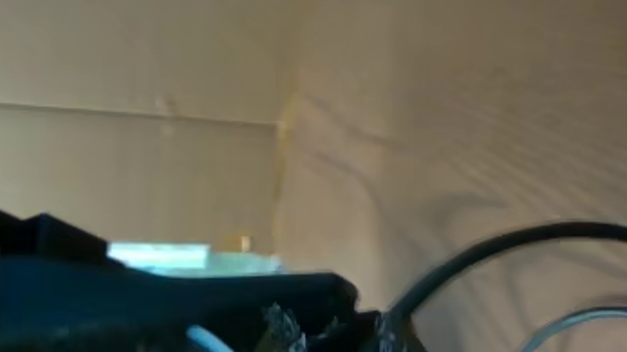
Estimate depth: point x=385, y=15. Answer in cm. Round it. Just the number.
55
Estimate the distance between the camera and point x=154, y=192. Answer in cm. Round it. Just the number.
89
Taking depth into account, what's the distance between point x=255, y=69 and point x=154, y=192 (cm)? Round it. Just the number.
24
What distance is point x=179, y=11 from the camera at (cm)? Round it. Just the number.
82
What's the distance between point x=385, y=15 and point x=210, y=165 (cm)? Round it. Just the number.
44
